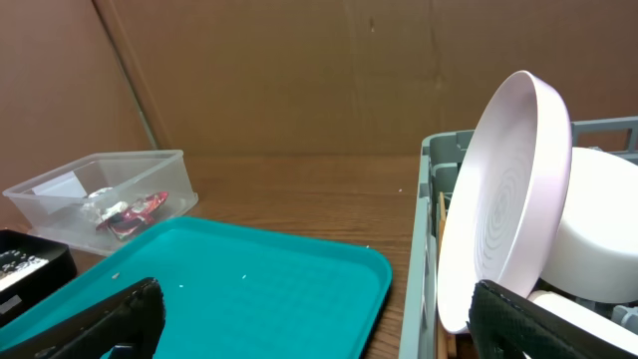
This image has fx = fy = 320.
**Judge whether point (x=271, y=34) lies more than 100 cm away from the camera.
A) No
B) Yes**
A)

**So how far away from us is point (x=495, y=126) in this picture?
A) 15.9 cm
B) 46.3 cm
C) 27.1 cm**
C)

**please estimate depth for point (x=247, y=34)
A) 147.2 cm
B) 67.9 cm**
B)

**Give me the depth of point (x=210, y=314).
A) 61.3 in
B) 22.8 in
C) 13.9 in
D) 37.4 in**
C)

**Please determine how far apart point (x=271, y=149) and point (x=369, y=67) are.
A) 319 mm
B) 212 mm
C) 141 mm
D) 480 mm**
A)

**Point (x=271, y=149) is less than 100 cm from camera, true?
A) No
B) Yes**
B)

